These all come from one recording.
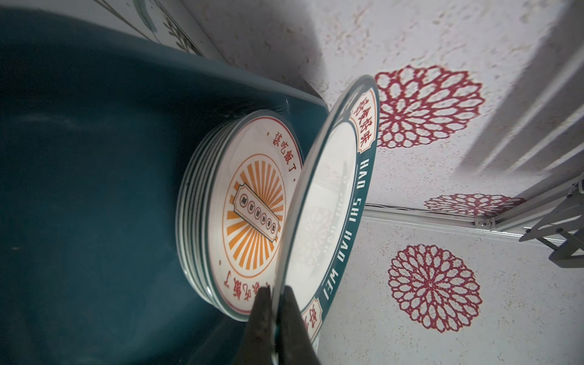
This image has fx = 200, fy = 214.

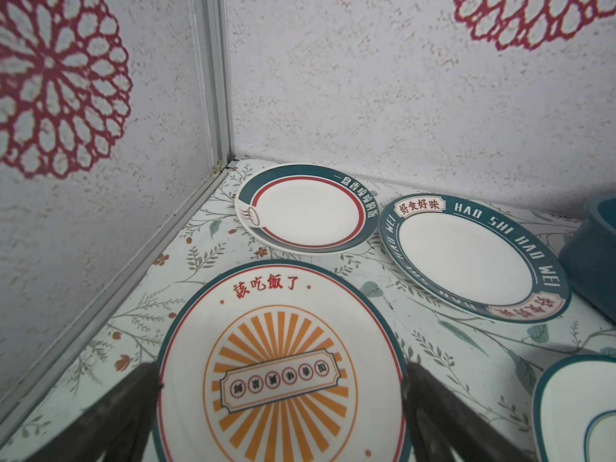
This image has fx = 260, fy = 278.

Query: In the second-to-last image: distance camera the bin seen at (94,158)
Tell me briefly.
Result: About 12.0 centimetres from the camera.
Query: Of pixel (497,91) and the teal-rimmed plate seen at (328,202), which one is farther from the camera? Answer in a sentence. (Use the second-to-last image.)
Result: Pixel (497,91) is further away.
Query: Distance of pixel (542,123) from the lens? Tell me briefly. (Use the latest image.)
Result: 38.2 centimetres, roughly.
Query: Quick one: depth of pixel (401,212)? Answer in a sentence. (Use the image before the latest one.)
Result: The depth is 64.2 centimetres.
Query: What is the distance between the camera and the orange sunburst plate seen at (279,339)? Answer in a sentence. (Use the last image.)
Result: It's about 21.2 centimetres away.
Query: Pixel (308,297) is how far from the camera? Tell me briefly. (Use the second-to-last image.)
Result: 16.9 centimetres from the camera.
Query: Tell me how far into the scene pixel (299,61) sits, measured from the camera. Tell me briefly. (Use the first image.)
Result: Roughly 23.5 centimetres from the viewpoint.
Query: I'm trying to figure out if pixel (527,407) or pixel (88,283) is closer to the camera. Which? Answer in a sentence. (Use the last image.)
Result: Pixel (527,407) is nearer the lens.
